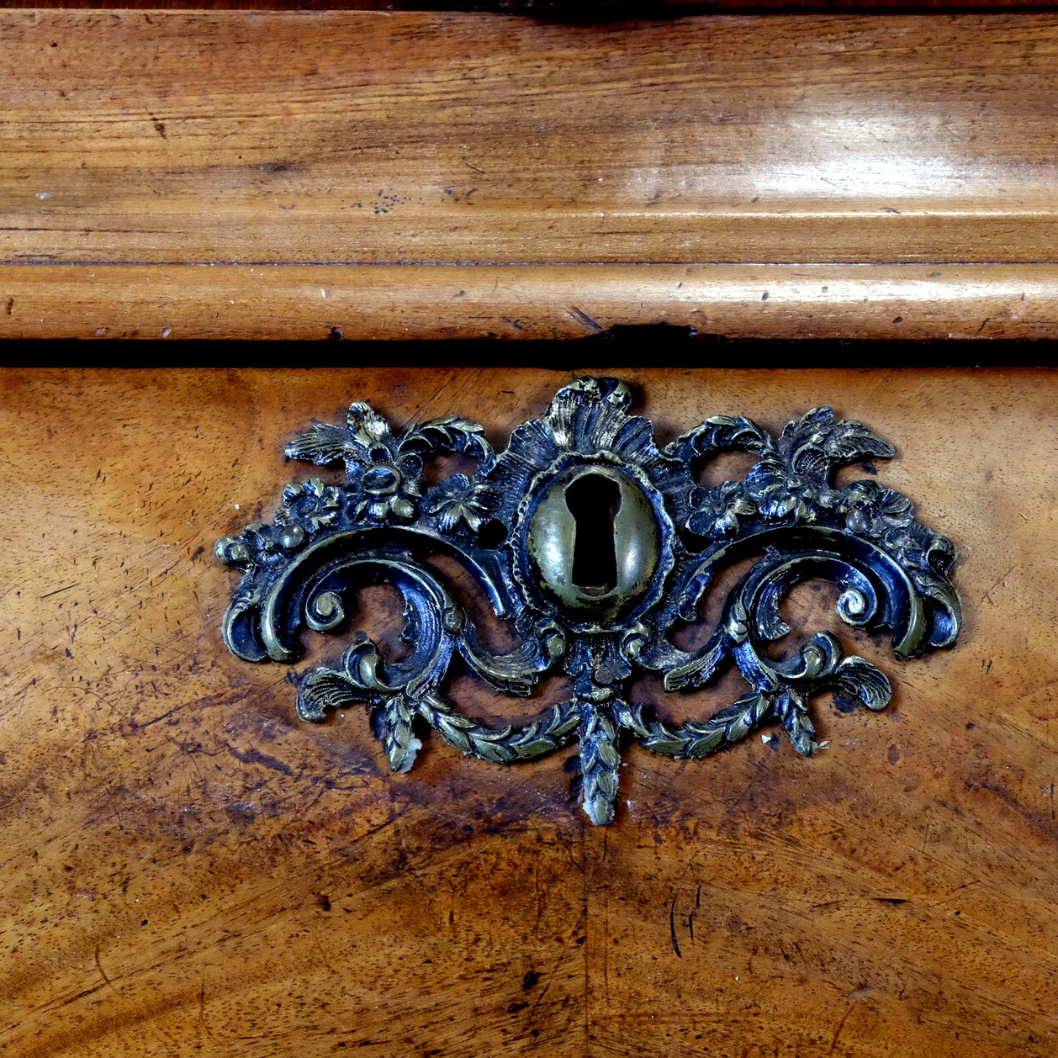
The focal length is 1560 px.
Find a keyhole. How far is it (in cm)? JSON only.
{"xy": [595, 531], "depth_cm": 24.8}
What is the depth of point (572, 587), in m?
0.241
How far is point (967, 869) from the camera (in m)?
0.245
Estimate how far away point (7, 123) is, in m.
0.239
